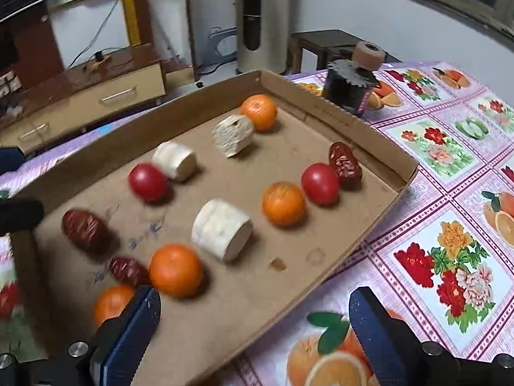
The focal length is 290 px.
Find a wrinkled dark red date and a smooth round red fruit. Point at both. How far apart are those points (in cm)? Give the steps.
Wrinkled dark red date: pixel (86, 230), depth ≈ 18.1 cm
Smooth round red fruit: pixel (320, 182), depth ≈ 21.8 cm
Difference across the image ≈ 17.2 cm
Depth difference = 21.8 - 18.1 = 3.7 cm
Straight-line distance = √(difference across the image² + depth difference²) = √(17.2² + 3.7²) = 17.6 cm
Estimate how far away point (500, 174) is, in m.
0.272
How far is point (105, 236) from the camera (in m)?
0.189
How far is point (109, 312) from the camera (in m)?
0.148
